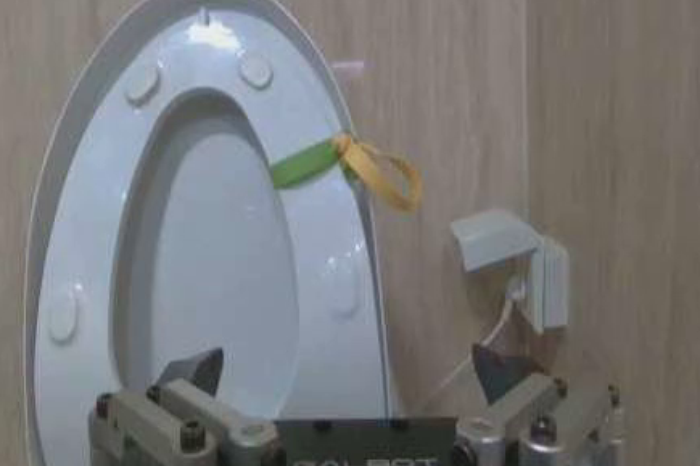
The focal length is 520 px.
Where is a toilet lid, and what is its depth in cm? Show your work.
Pixel: (169, 253)
Opposite edges: (27, 270), (372, 231)
Apparent span = sqrt((372 - 27)**2 + (270 - 231)**2) = 347 px
True span ~ 37.3 cm
Depth = focal length * true span / apparent span = 520 * 37.3 / 347 = 55.9 cm
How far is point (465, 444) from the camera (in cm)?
13.5
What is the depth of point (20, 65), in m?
0.874
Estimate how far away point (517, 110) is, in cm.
89.7
